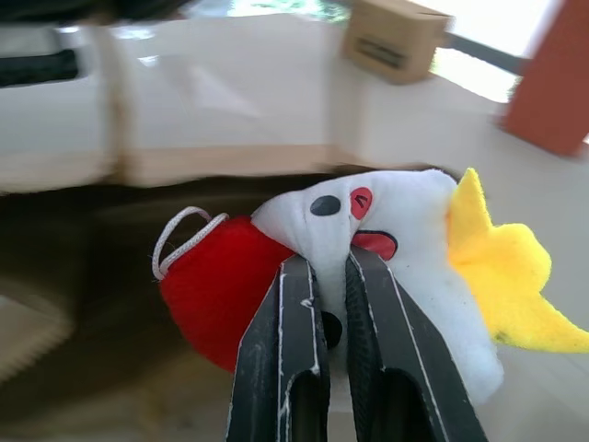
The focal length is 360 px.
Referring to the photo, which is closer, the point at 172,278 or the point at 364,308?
the point at 364,308

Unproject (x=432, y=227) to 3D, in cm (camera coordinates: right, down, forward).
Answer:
(4.3, 0.2, 10.9)

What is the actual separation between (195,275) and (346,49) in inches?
22.61

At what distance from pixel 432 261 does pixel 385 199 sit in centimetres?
2.3

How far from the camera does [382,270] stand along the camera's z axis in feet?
0.259

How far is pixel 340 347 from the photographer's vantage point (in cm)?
8.1

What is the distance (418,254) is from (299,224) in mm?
36

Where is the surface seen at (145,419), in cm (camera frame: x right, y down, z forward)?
(-6.2, 8.6, 15.6)

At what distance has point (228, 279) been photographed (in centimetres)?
10.6

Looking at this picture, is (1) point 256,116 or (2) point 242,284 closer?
(2) point 242,284

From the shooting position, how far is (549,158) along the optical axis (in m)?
0.438

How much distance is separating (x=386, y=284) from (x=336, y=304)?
1.5 centimetres

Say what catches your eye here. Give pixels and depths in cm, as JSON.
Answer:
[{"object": "white cone-shaped plush toy", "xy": [409, 242], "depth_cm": 10.6}]

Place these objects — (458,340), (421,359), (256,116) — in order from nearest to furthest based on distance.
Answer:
(421,359) → (458,340) → (256,116)

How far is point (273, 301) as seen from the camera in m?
0.072

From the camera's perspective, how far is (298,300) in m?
0.071

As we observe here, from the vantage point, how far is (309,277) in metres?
0.078

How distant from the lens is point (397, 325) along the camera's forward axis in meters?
0.065
